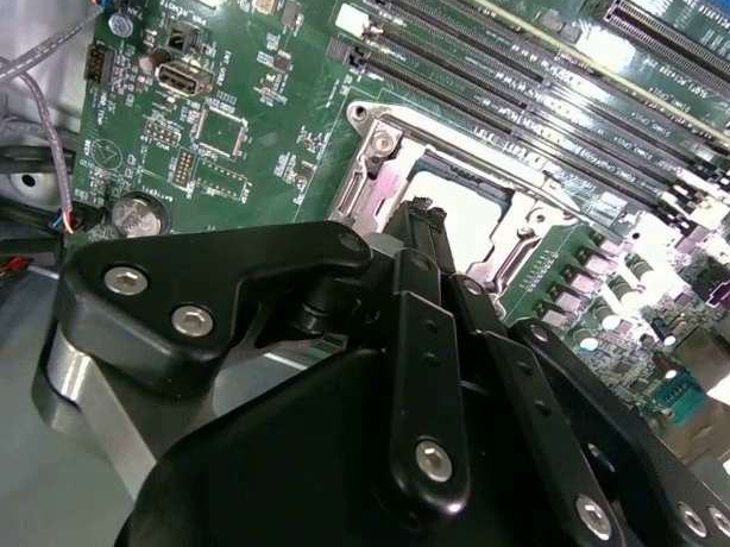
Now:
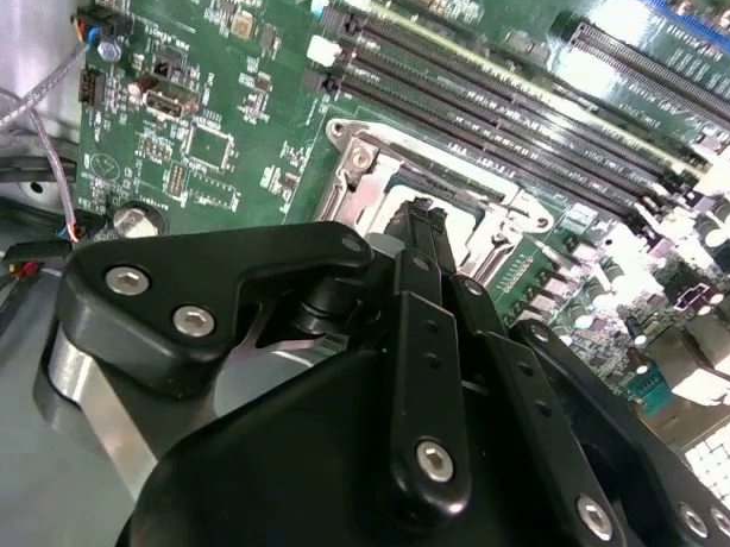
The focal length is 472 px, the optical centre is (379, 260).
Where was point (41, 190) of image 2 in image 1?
[33, 184]
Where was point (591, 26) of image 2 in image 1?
[626, 1]
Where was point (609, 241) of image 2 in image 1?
[636, 235]
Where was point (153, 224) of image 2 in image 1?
[157, 216]
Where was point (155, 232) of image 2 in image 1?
[157, 226]
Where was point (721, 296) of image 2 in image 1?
out of view
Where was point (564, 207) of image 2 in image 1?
[591, 198]
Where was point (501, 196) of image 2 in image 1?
[527, 185]
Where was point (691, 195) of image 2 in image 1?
[725, 180]
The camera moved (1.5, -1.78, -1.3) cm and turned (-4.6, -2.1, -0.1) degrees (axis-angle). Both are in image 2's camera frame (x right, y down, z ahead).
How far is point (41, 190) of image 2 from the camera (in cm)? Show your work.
Match in image 1: (33, 184)
Lens distortion: small
With the camera's turn undone = (33, 184) rotated by (4.6, 2.1, 0.1) degrees = (54, 146)
Parallax in y = 146 − 190 = -44 px
Pixels from centre = 146 − 260 = -114 px
Depth = (focal length × move down − pixels from centre × move ahead) / parallax = (472 × (-1.78) − (-114) × (-1.3)) / (-44) = (-840.16 − 148.2) / (-44) = -988.36 / (-44) = 22.5 cm
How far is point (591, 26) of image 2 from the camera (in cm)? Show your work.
Match in image 1: (626, 1)
Lens distortion: small
With the camera's turn undone = (626, 1) rotated by (4.6, 2.1, 0.1) degrees = (662, -56)
Parallax in y = -56 − 26 = -82 px
Pixels from centre = -56 − 260 = -316 px
Depth = (focal length × move down − pixels from centre × move ahead) / parallax = (472 × (-1.78) − (-316) × (-1.3)) / (-82) = (-840.16 − 410.8) / (-82) = -1250.96 / (-82) = 15.3 cm
